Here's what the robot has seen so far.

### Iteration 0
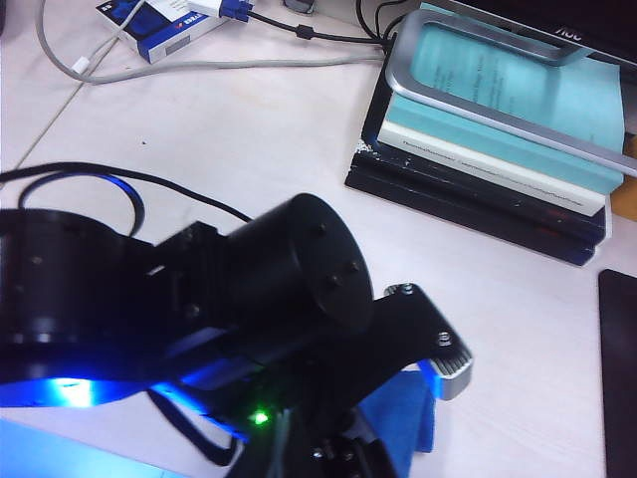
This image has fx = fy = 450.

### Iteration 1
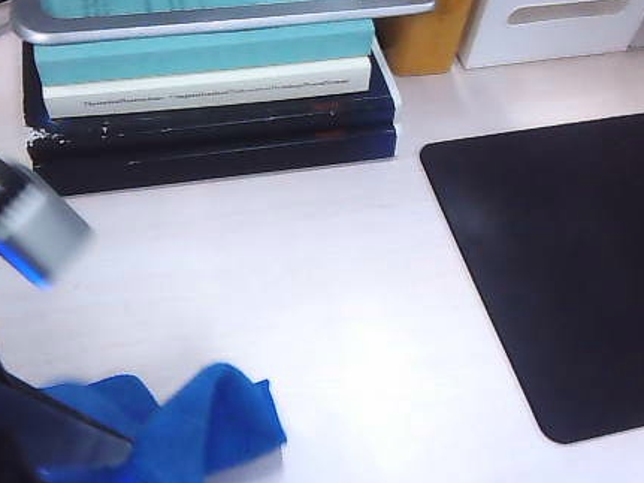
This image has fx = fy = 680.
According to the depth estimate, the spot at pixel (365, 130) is 0.571 m from the camera.
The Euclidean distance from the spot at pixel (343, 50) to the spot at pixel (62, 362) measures 0.315 m.
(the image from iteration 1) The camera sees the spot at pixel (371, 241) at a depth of 0.539 m.
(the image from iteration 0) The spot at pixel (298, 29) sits 0.608 m from the camera.
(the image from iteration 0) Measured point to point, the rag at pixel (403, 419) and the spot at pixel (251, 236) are 0.257 m apart.
